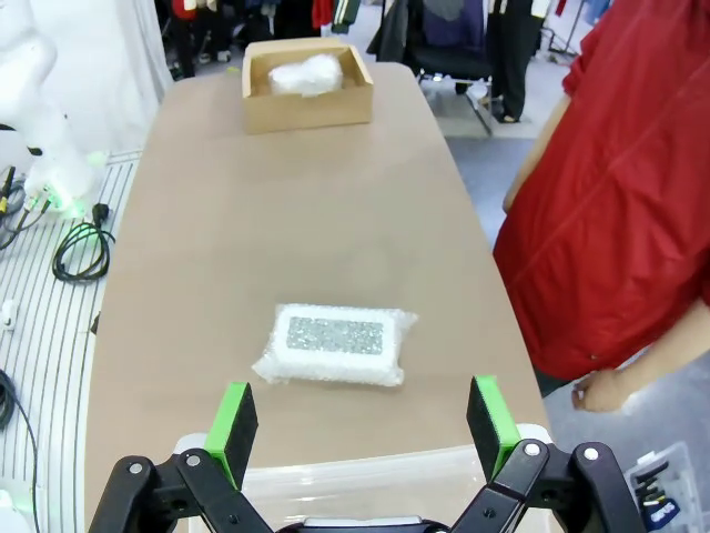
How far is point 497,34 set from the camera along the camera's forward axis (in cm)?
198.8

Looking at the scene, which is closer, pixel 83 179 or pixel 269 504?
pixel 269 504

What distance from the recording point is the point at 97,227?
727 mm

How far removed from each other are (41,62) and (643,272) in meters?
1.072

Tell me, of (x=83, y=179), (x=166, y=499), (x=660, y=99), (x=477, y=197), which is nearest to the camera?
(x=166, y=499)

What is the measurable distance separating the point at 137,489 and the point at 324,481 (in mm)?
374

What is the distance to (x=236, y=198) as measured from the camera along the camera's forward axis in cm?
64.1

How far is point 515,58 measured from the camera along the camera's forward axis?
2.029 m

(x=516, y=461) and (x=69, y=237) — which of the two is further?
(x=69, y=237)

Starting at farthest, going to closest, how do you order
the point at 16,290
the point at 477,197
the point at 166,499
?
the point at 477,197
the point at 16,290
the point at 166,499

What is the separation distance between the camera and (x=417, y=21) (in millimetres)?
2052

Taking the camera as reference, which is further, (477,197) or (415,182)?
(477,197)

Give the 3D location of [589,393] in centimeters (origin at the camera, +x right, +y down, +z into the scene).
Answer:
(41.6, 21.0, 61.6)

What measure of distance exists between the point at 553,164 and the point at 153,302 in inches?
25.71

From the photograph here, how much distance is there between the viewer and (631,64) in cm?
39.9

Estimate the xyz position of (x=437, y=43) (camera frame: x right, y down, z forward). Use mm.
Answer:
(496, -1404, 2147)

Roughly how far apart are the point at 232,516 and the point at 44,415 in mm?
720

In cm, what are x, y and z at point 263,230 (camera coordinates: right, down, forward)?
(-14.1, -6.9, 60.6)

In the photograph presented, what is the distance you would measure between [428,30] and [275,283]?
2198 millimetres

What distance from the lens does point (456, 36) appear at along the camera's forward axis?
2.143 meters

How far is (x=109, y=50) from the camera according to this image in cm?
136.5

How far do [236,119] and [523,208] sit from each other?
1.931 feet

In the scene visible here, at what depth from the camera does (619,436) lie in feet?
4.243
